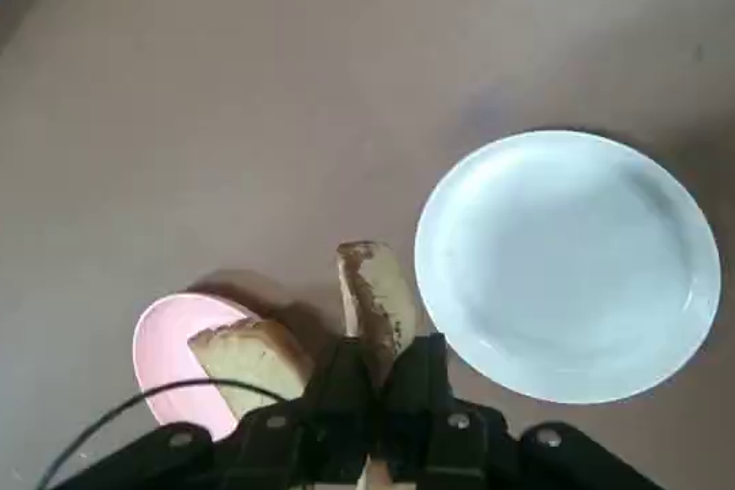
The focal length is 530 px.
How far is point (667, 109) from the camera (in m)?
0.294
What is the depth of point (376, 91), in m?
0.354
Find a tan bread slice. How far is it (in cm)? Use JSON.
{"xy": [250, 350], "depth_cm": 40.3}
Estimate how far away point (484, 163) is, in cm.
32.7
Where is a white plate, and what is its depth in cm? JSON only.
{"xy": [567, 258], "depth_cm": 33.7}
